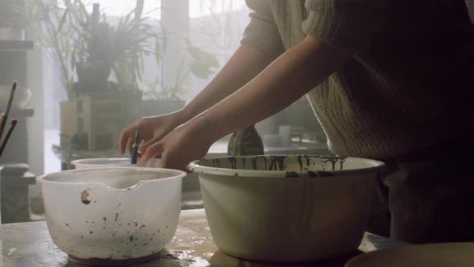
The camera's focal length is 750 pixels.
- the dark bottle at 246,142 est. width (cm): 8
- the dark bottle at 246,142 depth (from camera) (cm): 167
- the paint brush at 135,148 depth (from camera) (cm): 117
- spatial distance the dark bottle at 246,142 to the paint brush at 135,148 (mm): 528
